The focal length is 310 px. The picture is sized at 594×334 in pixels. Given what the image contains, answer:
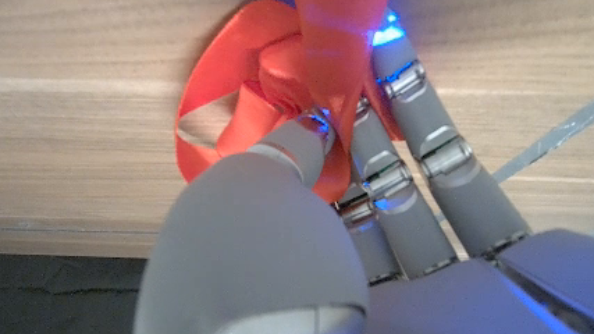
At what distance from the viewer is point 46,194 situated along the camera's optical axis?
1.157 ft

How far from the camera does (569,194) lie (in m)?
0.293

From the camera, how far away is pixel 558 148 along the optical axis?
8.71 inches

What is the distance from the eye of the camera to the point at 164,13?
0.140 meters

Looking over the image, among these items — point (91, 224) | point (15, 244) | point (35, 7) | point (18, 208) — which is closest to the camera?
point (35, 7)

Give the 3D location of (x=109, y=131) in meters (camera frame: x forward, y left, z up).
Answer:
(0.227, 0.134, 0.022)

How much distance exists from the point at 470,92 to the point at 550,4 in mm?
51

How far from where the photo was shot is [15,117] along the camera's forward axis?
216 millimetres

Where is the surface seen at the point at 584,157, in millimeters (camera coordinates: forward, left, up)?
(232, -219, 5)

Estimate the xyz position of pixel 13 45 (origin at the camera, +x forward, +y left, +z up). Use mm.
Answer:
(160, 138, 54)

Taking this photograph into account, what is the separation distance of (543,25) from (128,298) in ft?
3.137

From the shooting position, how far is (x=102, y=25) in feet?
0.483

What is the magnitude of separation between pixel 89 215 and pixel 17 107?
0.260 m

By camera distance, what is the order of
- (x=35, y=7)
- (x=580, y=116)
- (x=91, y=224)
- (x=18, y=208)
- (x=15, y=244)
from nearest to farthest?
(x=35, y=7)
(x=580, y=116)
(x=18, y=208)
(x=91, y=224)
(x=15, y=244)

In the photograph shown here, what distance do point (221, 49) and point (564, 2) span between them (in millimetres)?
139

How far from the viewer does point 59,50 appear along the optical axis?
0.532 feet

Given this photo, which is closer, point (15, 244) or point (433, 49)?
point (433, 49)

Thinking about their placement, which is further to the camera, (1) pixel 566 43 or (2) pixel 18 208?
(2) pixel 18 208

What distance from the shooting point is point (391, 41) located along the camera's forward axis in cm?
11.7

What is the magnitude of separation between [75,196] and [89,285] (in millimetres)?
624

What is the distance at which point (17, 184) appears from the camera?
1.077ft

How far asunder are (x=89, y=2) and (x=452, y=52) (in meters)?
0.161

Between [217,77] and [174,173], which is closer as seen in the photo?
[217,77]
